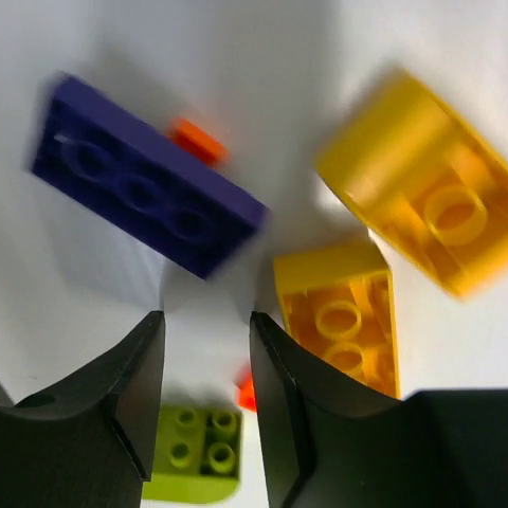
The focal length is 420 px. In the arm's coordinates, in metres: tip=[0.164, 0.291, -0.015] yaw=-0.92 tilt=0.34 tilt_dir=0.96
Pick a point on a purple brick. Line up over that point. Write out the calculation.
Purple brick: pixel (102, 156)
Spot straight below the gripper: (207, 313)
Gap right in the image ≈ -0.026 m
Gap up in the image ≈ 0.062 m
Image right, in the arm's axes = (cos(yaw), sin(yaw)) = (cos(-0.92), sin(-0.92)) = (0.606, -0.796)
Image up, in the arm's axes = (-sin(yaw), cos(yaw)) = (0.796, 0.606)
Move = gap right × image right + gap up × image up = -0.026 × (0.606, -0.796) + 0.062 × (0.796, 0.606) = (0.034, 0.058) m
Target = tip + move = (0.164, 0.291) + (0.034, 0.058) = (0.198, 0.349) m
Length of the move = √(0.034² + 0.058²) = 0.067 m
Lined up before moving (within 0.02 m)? 0.067 ≥ 0.02, so no
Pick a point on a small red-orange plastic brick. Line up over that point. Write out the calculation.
Small red-orange plastic brick: pixel (186, 134)
Spot straight below the gripper: (207, 313)
Gap right in the image ≈ -0.005 m
Gap up in the image ≈ 0.066 m
Image right, in the arm's axes = (cos(yaw), sin(yaw)) = (cos(-0.92), sin(-0.92)) = (0.606, -0.796)
Image up, in the arm's axes = (-sin(yaw), cos(yaw)) = (0.796, 0.606)
Move = gap right × image right + gap up × image up = -0.005 × (0.606, -0.796) + 0.066 × (0.796, 0.606) = (0.050, 0.044) m
Target = tip + move = (0.164, 0.291) + (0.050, 0.044) = (0.214, 0.335) m
Length of the move = √(0.050² + 0.044²) = 0.067 m
Lined up before moving (within 0.02 m)? 0.067 ≥ 0.02, so no
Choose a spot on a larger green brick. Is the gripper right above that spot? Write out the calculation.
Larger green brick: pixel (196, 470)
Spot straight below the gripper: (207, 313)
Gap right in the image ≈ -0.002 m
Gap up in the image ≈ -0.055 m
Image right, in the arm's axes = (cos(yaw), sin(yaw)) = (cos(-0.92), sin(-0.92)) = (0.606, -0.796)
Image up, in the arm's axes = (-sin(yaw), cos(yaw)) = (0.796, 0.606)
Move = gap right × image right + gap up × image up = -0.002 × (0.606, -0.796) + (-0.055) × (0.796, 0.606) = (-0.045, -0.032) m
Target = tip + move = (0.164, 0.291) + (-0.045, -0.032) = (0.119, 0.259) m
Length of the move = √((-0.045)² + (-0.032)²) = 0.055 m
Lined up (within 0.02 m)? 0.055 ≥ 0.02, so no
